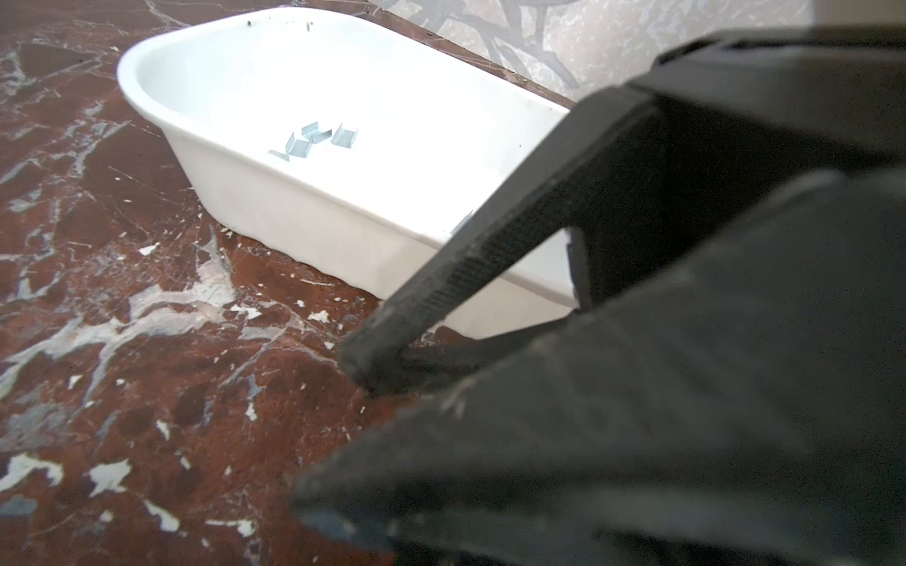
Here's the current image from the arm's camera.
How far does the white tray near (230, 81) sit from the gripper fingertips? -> 21.1 centimetres
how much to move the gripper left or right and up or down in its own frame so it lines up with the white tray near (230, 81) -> 11.9 centimetres to the left, 10.1 centimetres up
